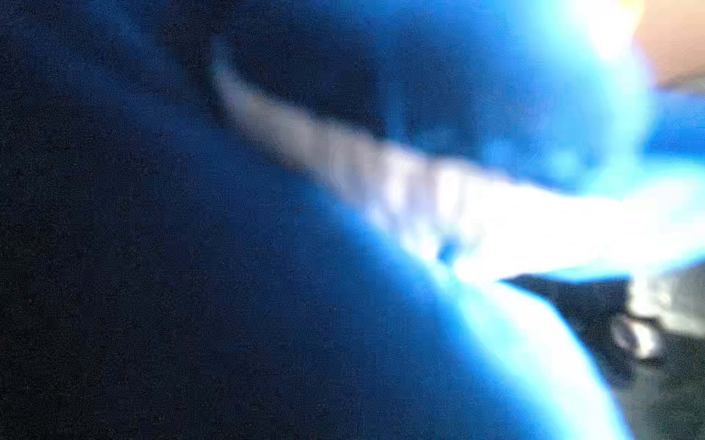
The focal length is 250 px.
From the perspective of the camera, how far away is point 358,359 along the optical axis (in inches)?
1.64

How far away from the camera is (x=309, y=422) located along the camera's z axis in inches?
1.70

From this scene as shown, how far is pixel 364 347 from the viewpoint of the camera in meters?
0.043

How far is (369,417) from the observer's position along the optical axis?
46 mm

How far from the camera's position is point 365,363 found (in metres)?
0.042
